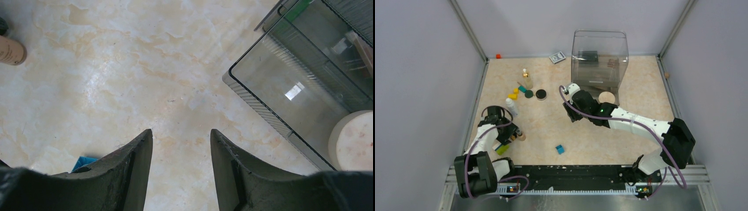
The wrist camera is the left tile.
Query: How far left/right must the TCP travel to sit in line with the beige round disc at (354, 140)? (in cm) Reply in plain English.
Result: For the fingers to line up with the beige round disc at (354, 140), the hand should shift 19 cm right.
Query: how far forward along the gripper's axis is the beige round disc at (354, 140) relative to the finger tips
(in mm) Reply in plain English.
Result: The approach-axis offset between the TCP and the beige round disc at (354, 140) is 26 mm.
